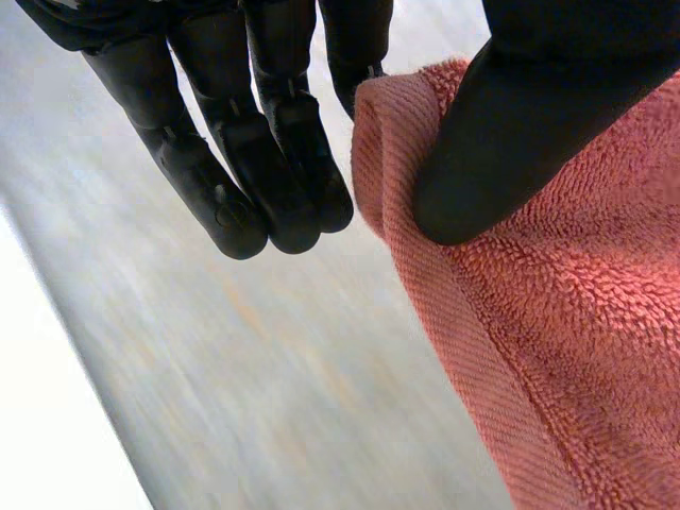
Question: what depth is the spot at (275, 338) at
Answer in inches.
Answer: 22.6

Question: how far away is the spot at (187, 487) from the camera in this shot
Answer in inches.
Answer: 21.4

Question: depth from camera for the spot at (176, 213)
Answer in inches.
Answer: 26.1

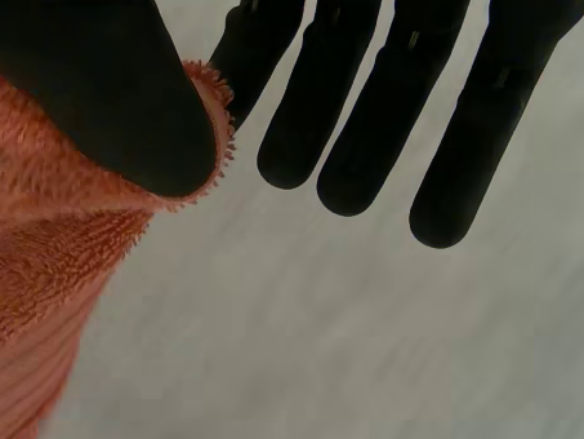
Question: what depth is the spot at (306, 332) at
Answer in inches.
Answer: 20.6

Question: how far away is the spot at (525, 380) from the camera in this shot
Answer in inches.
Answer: 21.4

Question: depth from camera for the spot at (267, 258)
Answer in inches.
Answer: 20.8

